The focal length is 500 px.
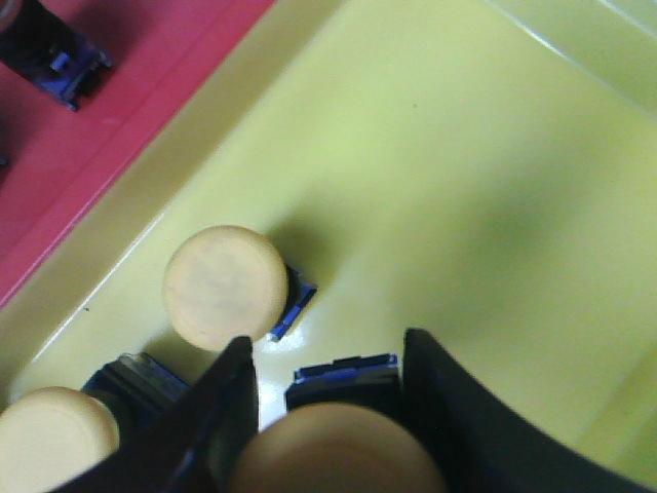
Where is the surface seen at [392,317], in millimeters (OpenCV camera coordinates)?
(29, 36, 220)

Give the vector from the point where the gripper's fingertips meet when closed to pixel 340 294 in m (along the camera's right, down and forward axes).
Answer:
(0.004, -0.006, 0.107)

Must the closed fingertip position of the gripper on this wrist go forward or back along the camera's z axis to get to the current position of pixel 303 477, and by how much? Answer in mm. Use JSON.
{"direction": "back", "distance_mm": 38}

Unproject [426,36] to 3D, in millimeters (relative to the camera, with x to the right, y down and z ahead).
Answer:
(47, -92, 236)

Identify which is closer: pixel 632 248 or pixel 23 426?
pixel 23 426

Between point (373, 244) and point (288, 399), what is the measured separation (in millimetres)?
127

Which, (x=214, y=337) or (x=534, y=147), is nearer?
(x=214, y=337)

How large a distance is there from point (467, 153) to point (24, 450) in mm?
197

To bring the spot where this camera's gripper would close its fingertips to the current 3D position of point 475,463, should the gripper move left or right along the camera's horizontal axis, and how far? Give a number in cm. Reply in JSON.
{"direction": "right", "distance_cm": 1.7}

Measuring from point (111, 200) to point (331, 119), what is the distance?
102 mm

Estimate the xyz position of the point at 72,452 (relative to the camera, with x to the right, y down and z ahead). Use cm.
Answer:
(-7.3, 6.3, 14.7)

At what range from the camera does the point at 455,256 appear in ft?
0.727

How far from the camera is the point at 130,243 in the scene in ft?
0.758

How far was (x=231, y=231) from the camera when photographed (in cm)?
15.4

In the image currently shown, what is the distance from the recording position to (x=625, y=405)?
20.8cm

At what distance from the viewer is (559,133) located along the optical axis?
0.738 ft

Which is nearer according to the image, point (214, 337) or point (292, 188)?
point (214, 337)

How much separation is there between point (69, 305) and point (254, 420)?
0.520ft

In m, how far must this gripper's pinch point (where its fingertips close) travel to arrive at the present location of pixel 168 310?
0.062

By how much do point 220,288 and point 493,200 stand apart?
0.131 m

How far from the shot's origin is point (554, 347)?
0.213 metres

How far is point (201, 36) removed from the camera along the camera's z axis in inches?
8.34

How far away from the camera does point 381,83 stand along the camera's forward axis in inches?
9.23

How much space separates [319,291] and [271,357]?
0.036m

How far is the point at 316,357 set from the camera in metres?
0.221
